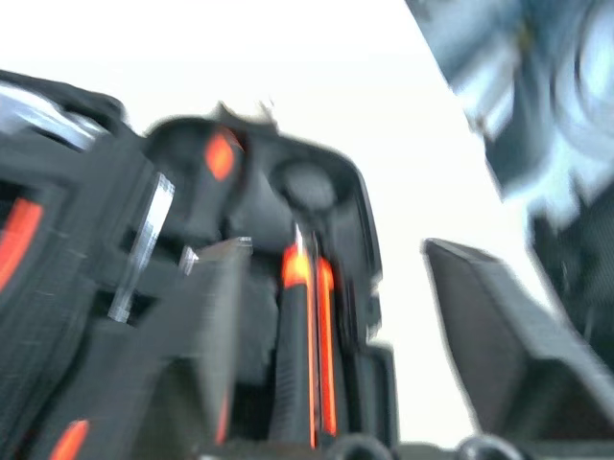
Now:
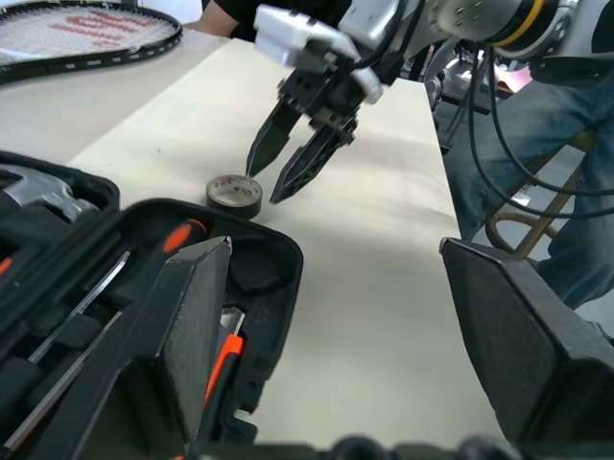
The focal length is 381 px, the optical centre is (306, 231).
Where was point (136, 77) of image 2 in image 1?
out of view
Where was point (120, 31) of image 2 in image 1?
out of view
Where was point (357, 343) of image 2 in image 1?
hidden
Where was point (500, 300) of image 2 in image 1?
on the gripper
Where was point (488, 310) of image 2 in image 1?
on the gripper
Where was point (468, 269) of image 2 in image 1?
on the gripper
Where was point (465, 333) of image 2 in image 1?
on the gripper
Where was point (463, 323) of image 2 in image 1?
on the gripper
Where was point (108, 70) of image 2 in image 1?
out of view
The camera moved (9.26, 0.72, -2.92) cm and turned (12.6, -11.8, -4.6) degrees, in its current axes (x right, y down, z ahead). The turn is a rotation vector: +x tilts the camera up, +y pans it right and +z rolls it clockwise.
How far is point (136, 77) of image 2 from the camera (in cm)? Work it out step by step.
In image 1: out of view, so can't triangulate
Depth ≈ 47.4 cm
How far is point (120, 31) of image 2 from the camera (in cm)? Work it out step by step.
In image 1: out of view, so can't triangulate
Depth ≈ 54.2 cm
